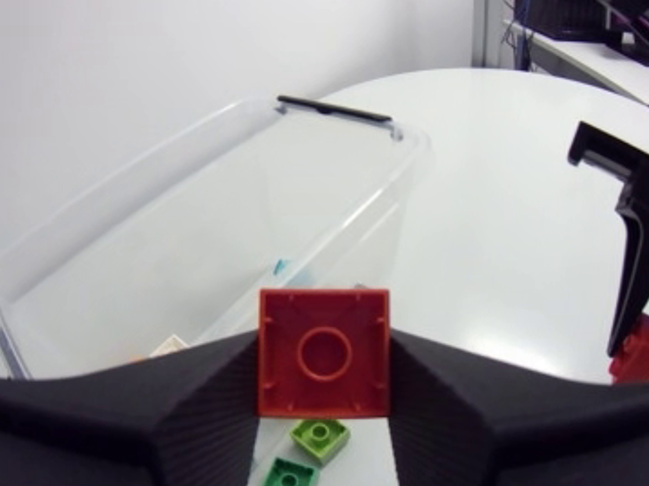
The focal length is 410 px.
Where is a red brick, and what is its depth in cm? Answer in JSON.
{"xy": [326, 355], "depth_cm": 9.7}
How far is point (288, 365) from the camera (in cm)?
9.6
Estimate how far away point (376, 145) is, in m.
0.294
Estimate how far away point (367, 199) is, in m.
0.216
